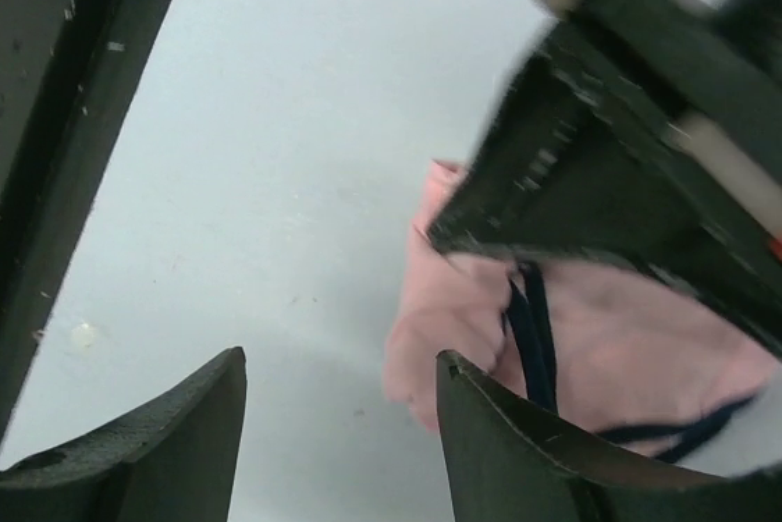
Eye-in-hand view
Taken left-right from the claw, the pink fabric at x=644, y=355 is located 12 cm right.
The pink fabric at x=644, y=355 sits 22 cm from the camera.
